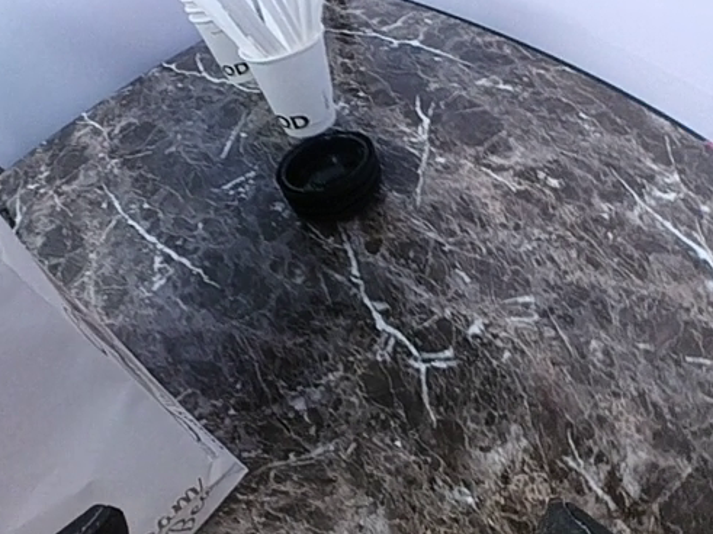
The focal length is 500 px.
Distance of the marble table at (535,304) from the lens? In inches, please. 13.8 in
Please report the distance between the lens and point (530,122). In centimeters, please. 47.1 cm
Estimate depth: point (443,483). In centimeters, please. 28.8 cm
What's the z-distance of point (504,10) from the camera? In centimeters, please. 58.7 cm
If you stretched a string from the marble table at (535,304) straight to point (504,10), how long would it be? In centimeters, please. 44.3 cm
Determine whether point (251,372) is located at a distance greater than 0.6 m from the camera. No
